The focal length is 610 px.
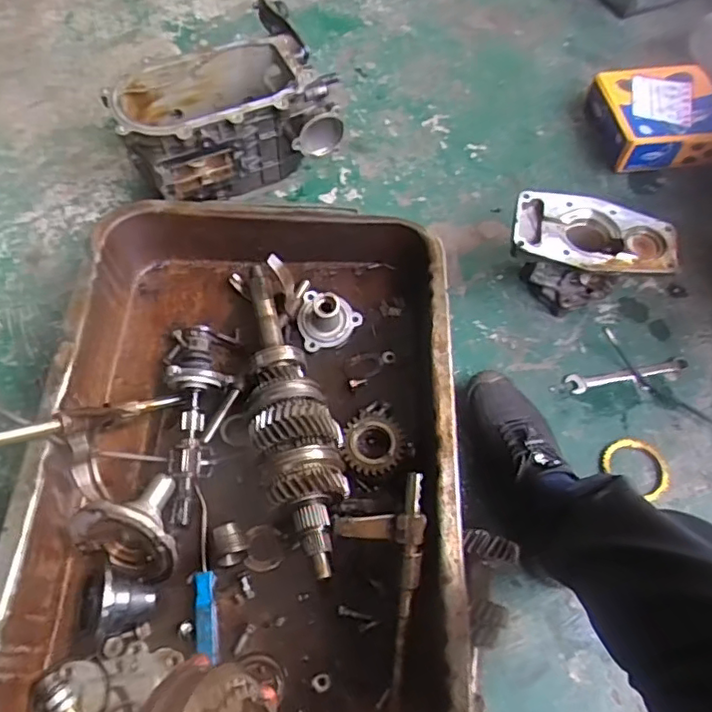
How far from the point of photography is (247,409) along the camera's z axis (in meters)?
0.71

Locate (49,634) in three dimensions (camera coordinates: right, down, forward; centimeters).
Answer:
(-31.1, 28.3, 62.0)

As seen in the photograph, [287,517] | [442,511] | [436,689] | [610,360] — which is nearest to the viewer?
[436,689]

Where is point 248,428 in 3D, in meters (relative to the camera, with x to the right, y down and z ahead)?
(-0.126, 0.085, 0.714)

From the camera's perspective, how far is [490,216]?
89.7cm

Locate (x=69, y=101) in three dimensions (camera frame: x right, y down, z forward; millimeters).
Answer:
(-475, -422, 1008)

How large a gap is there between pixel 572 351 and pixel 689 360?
152 mm

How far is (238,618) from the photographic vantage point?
64.3 cm

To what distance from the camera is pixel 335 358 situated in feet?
2.68

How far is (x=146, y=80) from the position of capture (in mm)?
822

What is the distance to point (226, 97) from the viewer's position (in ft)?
2.85

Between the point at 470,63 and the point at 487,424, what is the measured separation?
2.165ft

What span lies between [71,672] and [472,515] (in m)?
0.45

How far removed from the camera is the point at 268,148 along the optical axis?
0.88m

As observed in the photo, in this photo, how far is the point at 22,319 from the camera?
80.5 cm

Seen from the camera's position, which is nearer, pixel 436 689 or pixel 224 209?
pixel 436 689

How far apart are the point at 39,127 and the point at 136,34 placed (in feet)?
0.80

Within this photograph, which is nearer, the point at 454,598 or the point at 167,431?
the point at 454,598

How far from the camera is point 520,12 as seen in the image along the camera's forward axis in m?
1.03

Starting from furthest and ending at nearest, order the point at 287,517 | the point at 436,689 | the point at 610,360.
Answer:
the point at 610,360 → the point at 287,517 → the point at 436,689

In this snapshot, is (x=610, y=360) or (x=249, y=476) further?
(x=610, y=360)

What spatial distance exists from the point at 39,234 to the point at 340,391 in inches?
19.07

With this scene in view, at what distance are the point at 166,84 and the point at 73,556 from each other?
61.7 cm
